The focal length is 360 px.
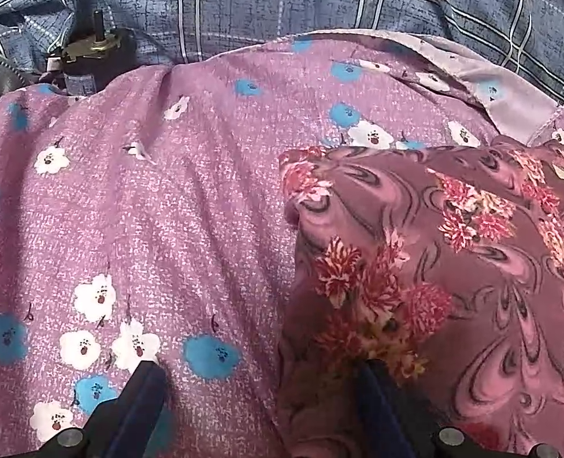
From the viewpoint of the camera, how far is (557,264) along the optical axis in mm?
145

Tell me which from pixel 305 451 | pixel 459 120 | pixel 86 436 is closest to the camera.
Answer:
pixel 86 436

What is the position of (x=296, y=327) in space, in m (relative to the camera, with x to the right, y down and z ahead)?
(0.005, 0.034, 0.121)

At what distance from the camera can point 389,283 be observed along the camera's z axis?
12.5 cm

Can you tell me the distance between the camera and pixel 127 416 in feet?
0.255

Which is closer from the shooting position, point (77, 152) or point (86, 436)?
point (86, 436)

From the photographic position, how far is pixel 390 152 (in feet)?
0.573

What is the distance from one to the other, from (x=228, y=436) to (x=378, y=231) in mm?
95

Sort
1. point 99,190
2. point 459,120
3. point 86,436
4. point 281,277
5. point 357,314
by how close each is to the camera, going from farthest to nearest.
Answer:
1. point 459,120
2. point 99,190
3. point 281,277
4. point 357,314
5. point 86,436

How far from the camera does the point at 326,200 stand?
0.146 meters

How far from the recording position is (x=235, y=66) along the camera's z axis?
0.832 ft

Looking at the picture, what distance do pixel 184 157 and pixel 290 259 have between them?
7.9cm

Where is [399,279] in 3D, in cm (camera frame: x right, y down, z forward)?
(4.4, 1.8, 12.6)

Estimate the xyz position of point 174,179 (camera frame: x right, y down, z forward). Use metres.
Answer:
(-0.050, -0.024, 0.161)

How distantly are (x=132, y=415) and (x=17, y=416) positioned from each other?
0.214ft

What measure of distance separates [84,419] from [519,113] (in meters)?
0.336

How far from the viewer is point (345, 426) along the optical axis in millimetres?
96

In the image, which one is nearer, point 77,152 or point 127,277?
point 127,277

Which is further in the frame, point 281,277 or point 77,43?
point 77,43

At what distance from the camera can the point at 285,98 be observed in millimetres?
222

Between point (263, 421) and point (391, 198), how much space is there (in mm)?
103

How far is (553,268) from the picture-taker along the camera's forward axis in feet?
0.469

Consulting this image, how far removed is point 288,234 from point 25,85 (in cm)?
26.7
